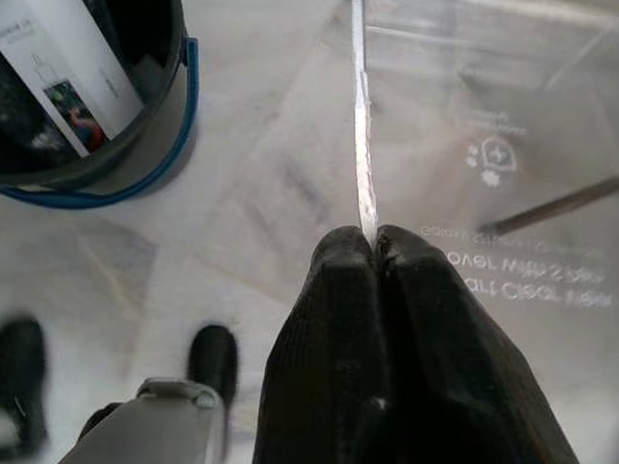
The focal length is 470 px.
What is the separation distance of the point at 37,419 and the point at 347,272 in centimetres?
70.5

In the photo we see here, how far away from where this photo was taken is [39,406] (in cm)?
62.3

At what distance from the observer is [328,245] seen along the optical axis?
0.082 meters

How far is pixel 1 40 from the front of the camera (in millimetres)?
484

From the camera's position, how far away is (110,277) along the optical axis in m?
0.650

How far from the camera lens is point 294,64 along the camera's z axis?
2.309 feet

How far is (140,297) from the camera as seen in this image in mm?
650

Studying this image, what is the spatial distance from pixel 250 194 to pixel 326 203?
0.111 meters

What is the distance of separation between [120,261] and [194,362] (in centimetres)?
17.4

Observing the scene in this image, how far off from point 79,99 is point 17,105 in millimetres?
71

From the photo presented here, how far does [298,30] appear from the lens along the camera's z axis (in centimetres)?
71.1

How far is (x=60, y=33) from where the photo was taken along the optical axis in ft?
1.637

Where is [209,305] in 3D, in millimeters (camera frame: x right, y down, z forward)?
(-141, 103, 655)

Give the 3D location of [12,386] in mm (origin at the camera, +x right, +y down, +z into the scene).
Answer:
(-395, 205, 620)

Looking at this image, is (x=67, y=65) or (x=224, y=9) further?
(x=224, y=9)

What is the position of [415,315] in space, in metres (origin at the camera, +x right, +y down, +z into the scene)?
(0.014, 0.011, 0.062)

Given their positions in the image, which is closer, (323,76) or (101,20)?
(101,20)

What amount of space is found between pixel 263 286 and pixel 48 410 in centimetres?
32.6

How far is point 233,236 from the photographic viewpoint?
668mm

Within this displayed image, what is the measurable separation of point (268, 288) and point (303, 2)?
446mm
